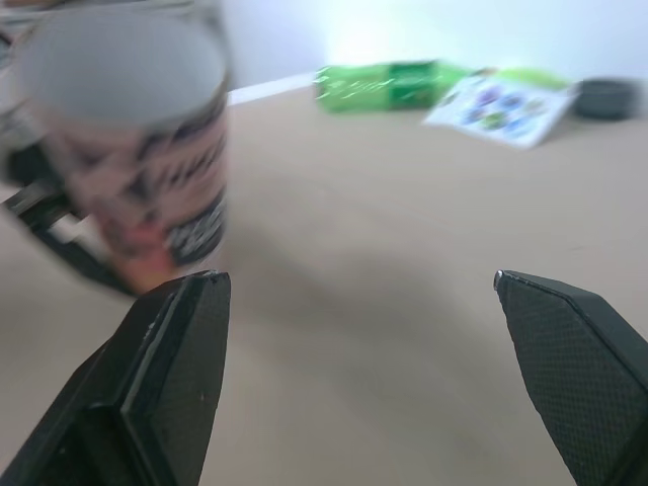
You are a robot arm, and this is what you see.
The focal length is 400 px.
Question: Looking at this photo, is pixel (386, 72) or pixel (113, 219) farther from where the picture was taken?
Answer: pixel (386, 72)

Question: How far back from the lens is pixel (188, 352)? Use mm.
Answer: 68

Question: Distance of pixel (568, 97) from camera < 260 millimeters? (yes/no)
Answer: No

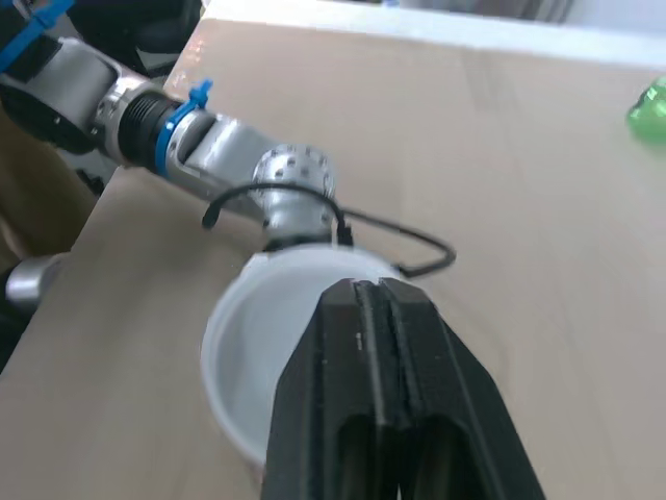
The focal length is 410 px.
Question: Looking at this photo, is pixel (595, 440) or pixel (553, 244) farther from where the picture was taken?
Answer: pixel (553, 244)

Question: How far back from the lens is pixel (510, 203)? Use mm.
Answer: 390

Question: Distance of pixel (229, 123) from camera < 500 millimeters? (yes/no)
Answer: Yes

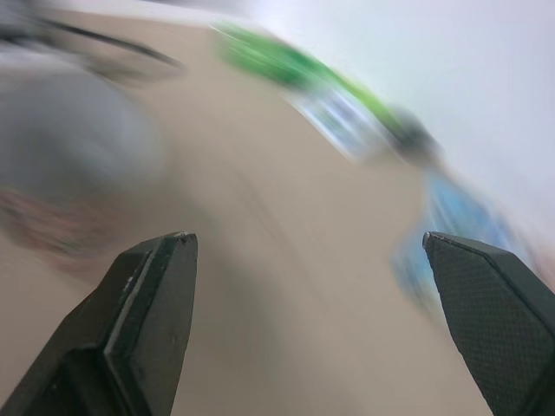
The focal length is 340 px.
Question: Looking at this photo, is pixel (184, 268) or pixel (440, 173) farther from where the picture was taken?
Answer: pixel (440, 173)

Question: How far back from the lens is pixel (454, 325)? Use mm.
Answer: 87

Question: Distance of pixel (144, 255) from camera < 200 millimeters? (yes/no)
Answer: Yes

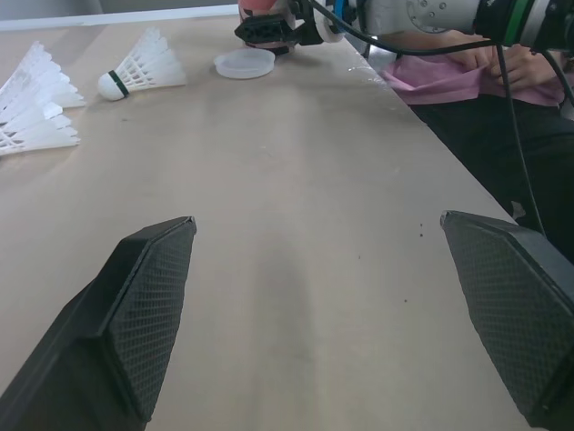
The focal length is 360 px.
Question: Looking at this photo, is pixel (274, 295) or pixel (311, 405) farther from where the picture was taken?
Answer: pixel (274, 295)

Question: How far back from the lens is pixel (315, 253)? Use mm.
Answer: 187

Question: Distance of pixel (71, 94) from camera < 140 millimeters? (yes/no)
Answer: No

